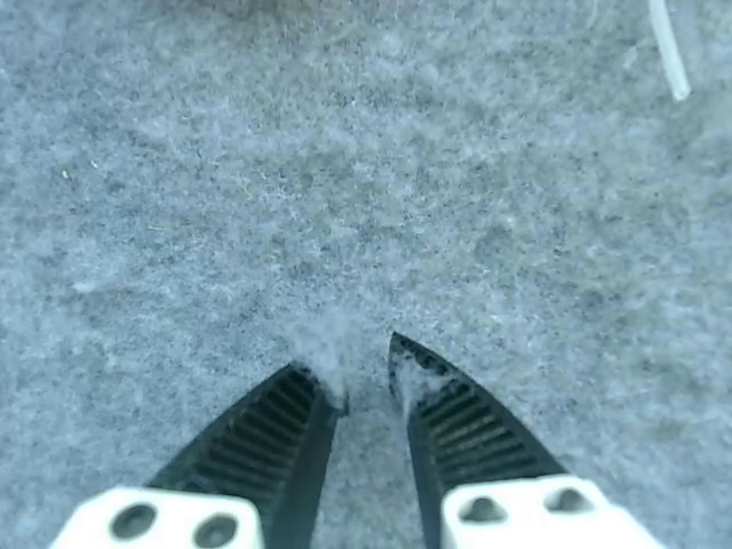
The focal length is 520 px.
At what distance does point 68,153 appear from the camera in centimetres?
14.3

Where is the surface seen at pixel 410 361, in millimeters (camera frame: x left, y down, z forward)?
(-10, 19, 111)

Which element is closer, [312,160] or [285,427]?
[285,427]

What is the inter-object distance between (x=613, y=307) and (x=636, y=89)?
5.6 cm

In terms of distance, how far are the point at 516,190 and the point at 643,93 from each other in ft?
0.132

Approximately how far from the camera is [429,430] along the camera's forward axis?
9.4 centimetres

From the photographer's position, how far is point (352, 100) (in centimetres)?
13.8

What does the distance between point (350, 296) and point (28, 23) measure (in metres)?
0.121

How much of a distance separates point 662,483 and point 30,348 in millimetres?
167

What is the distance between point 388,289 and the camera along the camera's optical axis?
0.440ft

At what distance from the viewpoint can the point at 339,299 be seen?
13.5 centimetres

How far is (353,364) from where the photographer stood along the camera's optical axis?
0.439 feet

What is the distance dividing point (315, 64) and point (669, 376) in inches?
4.74

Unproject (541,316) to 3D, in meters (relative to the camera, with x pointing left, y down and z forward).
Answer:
(-0.044, 0.011, 0.130)

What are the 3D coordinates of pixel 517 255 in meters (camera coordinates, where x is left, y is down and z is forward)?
(-0.039, -0.005, 0.132)

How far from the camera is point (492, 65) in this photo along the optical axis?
0.135m

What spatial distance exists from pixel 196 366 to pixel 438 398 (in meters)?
0.069

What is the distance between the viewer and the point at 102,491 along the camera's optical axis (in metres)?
0.137

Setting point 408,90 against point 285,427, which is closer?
point 285,427

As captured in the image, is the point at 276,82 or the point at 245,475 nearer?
the point at 245,475

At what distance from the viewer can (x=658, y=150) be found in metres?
0.130
